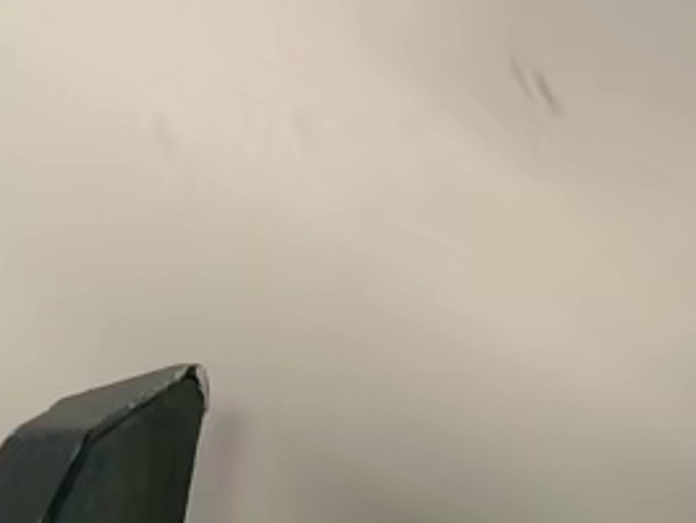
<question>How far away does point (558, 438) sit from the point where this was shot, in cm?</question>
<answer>10.8 centimetres.</answer>
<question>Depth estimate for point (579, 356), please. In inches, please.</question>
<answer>4.5 inches.</answer>
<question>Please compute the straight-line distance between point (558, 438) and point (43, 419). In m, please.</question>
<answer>0.053 metres.</answer>
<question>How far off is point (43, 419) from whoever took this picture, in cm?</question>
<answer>8.2 centimetres.</answer>
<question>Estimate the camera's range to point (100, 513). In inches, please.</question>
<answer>3.0 inches.</answer>
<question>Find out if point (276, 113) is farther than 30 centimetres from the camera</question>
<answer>No.</answer>
